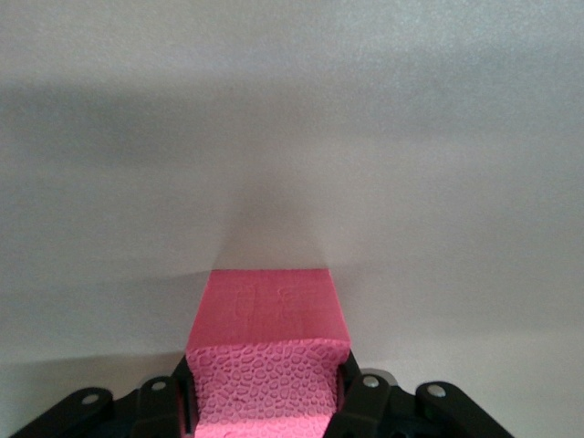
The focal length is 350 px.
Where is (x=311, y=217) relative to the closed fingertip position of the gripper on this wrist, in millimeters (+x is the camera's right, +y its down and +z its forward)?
(19, -61, 2)

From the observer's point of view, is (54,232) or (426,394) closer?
(426,394)

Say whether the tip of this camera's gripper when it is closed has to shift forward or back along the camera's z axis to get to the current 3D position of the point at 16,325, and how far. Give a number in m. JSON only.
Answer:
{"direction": "forward", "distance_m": 0.021}

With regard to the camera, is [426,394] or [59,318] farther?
[59,318]

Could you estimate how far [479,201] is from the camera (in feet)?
0.542

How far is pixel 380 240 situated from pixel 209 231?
82 millimetres

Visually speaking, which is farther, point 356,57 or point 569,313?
point 569,313

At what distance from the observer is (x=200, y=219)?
0.541ft

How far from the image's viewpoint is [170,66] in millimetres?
139

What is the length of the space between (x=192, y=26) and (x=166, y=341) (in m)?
0.155

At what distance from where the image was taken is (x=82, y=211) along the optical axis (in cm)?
16.1

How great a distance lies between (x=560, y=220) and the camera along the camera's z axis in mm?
170

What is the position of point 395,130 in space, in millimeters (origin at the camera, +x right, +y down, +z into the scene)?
(44, -39, 152)

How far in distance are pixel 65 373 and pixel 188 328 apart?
0.080 metres

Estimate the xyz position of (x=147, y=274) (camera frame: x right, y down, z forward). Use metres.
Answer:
(-0.073, 0.027, 0.175)

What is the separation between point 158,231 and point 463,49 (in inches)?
6.03

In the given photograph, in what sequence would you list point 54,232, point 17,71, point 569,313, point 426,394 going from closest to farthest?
point 426,394 → point 17,71 → point 54,232 → point 569,313

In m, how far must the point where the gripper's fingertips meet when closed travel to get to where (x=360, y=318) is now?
0.054

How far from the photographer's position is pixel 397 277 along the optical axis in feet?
0.591

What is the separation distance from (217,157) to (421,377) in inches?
6.70

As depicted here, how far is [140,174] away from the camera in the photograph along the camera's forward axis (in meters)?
0.156

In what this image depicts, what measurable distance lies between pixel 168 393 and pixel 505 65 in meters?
0.175

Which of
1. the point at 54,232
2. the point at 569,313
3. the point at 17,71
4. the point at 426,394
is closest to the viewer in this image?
the point at 426,394

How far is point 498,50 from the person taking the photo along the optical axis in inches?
5.54

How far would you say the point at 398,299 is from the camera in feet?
0.609

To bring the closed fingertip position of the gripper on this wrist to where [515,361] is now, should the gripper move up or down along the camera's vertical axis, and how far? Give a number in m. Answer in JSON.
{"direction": "down", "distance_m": 0.023}

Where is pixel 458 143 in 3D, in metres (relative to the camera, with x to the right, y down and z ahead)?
(0.072, -0.034, 0.155)
